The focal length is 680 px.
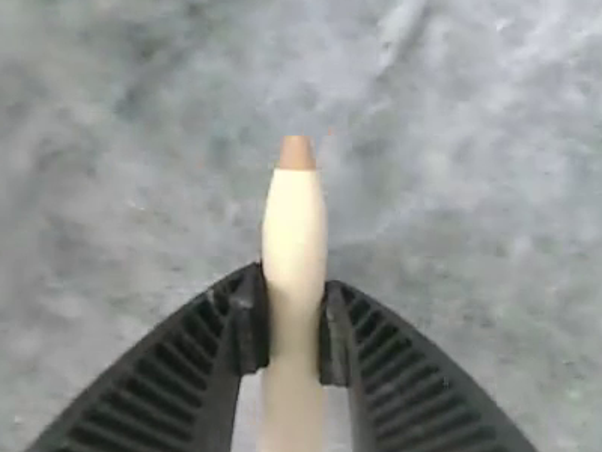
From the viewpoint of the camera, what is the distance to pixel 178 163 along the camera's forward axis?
6.06 inches

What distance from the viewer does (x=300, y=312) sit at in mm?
126

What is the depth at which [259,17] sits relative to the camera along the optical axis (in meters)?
0.147

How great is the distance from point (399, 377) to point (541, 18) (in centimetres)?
8.8

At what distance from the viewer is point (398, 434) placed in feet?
0.308

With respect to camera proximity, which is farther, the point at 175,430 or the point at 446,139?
the point at 446,139

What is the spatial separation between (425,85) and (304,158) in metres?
0.043

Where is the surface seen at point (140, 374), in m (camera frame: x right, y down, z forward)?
(-0.023, 0.021, 0.102)

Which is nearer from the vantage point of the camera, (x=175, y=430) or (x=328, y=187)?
(x=175, y=430)

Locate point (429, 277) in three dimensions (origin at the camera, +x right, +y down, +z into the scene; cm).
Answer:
(3.0, 1.2, 15.6)

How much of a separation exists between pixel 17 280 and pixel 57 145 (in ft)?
0.107

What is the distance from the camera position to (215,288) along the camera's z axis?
0.404ft

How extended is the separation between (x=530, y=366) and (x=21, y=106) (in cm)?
13.0

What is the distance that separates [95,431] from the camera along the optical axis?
3.57 inches

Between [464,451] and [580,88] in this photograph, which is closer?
[464,451]

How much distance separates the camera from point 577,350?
0.157m

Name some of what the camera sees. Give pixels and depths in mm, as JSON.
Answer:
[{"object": "smooth cream pencil", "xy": [294, 217], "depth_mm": 121}]

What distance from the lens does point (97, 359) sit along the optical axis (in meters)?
0.163
